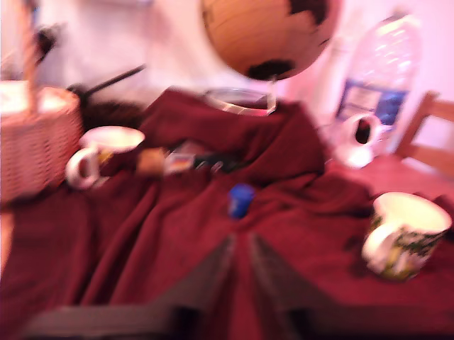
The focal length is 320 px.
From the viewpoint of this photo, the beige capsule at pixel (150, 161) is 51 cm away.
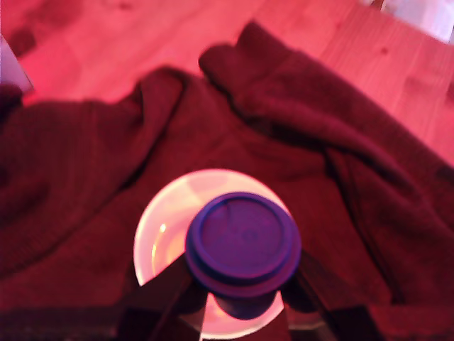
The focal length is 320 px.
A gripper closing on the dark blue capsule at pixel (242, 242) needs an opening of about 3 cm.
